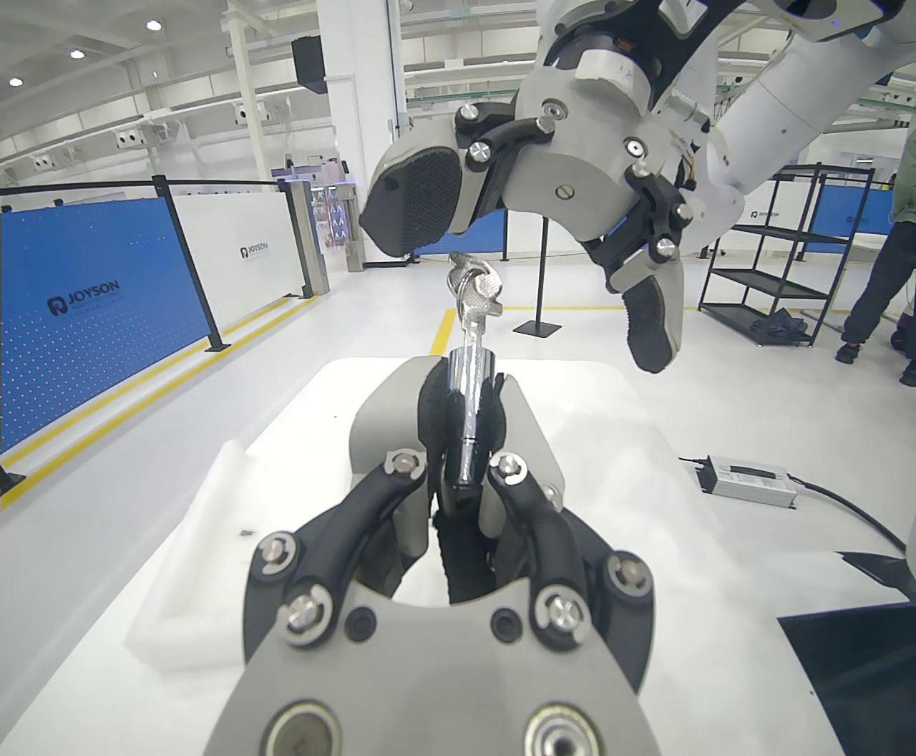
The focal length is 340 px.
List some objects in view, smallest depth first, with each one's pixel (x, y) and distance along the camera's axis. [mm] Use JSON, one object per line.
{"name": "silver power adapter", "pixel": [754, 482], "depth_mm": 1092}
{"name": "black stanchion post", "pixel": [160, 182], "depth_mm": 2056}
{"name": "black metal shelf rack", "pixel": [741, 317], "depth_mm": 2455}
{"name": "black stanchion post", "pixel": [537, 328], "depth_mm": 2533}
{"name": "white barrier panel", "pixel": [242, 247], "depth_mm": 2869}
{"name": "black wall speaker", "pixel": [307, 51], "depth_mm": 3783}
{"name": "white barrier panel", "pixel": [524, 229], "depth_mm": 4819}

